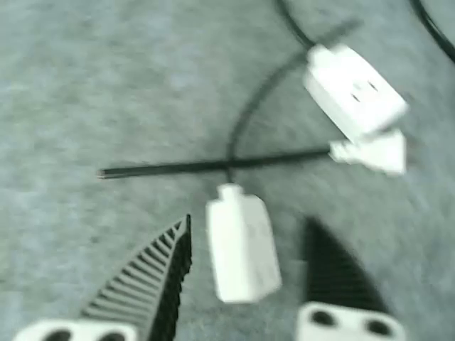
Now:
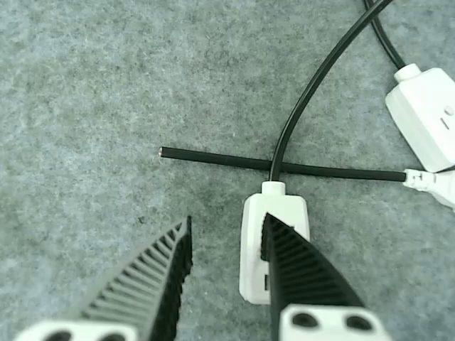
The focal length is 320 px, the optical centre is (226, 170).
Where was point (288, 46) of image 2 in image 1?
[208, 51]
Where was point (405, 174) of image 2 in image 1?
[333, 150]
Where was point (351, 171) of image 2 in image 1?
[283, 157]
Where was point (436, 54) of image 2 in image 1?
[348, 31]
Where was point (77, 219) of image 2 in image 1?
[37, 251]
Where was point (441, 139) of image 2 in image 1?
[354, 112]
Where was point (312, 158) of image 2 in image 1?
[245, 151]
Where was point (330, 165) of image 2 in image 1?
[263, 155]
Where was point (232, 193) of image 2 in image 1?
[176, 199]
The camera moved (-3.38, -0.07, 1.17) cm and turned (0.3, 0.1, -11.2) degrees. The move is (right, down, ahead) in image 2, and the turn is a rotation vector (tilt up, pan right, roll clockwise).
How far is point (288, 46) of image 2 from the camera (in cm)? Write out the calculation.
In image 1: (208, 51)
Lens distortion: small
With the camera's turn undone = (208, 51) rotated by (-0.3, -0.1, 11.2) degrees = (231, 52)
Shift in x = 231 - 288 = -57 px
Pixels from centre = 231 - 226 = 5 px
Depth = (focal length × move right - pixels from centre × move ahead) / shift = (320 × (-3.38) - 5 × 1.17) / (-57) = (-1081.6 - 5.85) / (-57) = -1087.45 / (-57) = 19.1 cm
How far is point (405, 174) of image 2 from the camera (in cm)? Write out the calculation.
In image 1: (333, 150)
Lens distortion: small
With the camera's turn undone = (333, 150) rotated by (-0.3, -0.1, 11.2) degrees = (334, 173)
Shift in x = 334 - 405 = -71 px
Pixels from centre = 334 - 226 = 108 px
Depth = (focal length × move right - pixels from centre × move ahead) / shift = (320 × (-3.38) - 108 × 1.17) / (-71) = (-1081.6 - 126.36) / (-71) = -1207.96 / (-71) = 17.0 cm
